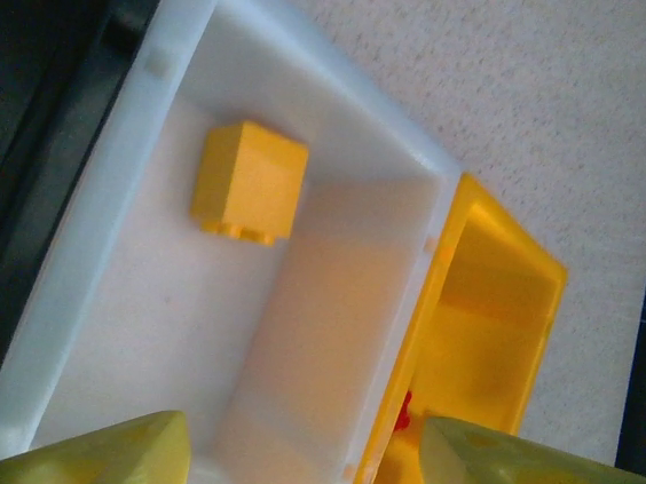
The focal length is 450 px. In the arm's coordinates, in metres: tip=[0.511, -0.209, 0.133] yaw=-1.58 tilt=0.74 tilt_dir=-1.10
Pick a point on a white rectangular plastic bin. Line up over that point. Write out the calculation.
White rectangular plastic bin: at (154, 314)
Going straight down, the gripper lands at: (131, 323)
Offset right in the image ≈ 0.010 m
Offset up in the image ≈ 0.003 m
Image right, in the arm's axes = (cos(yaw), sin(yaw)) = (cos(-1.58), sin(-1.58)) = (-0.009, -1.000)
Image up, in the arm's axes = (-sin(yaw), cos(yaw)) = (1.000, -0.009)
Move = offset right × image right + offset up × image up = 0.010 × (-0.009, -1.000) + 0.003 × (1.000, -0.009) = (0.003, -0.010) m
Goal = tip + move = (0.511, -0.209) + (0.003, -0.010) = (0.514, -0.219) m
Length of the move = √(0.003² + (-0.010)²) = 0.010 m
Lined up before moving (within 0.02 m)? 0.010 < 0.02, so yes
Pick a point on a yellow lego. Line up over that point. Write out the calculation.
Yellow lego: at (253, 166)
Going straight down, the gripper lands at: (131, 323)
Offset right in the image ≈ 0.038 m
Offset up in the image ≈ 0.062 m
Image right, in the arm's axes = (cos(yaw), sin(yaw)) = (cos(-1.58), sin(-1.58)) = (-0.009, -1.000)
Image up, in the arm's axes = (-sin(yaw), cos(yaw)) = (1.000, -0.009)
Move = offset right × image right + offset up × image up = 0.038 × (-0.009, -1.000) + 0.062 × (1.000, -0.009) = (0.062, -0.039) m
Goal = tip + move = (0.511, -0.209) + (0.062, -0.039) = (0.573, -0.248) m
Length of the move = √(0.062² + (-0.039)²) = 0.073 m
Lined up before moving (within 0.02 m)? 0.073 ≥ 0.02, so no
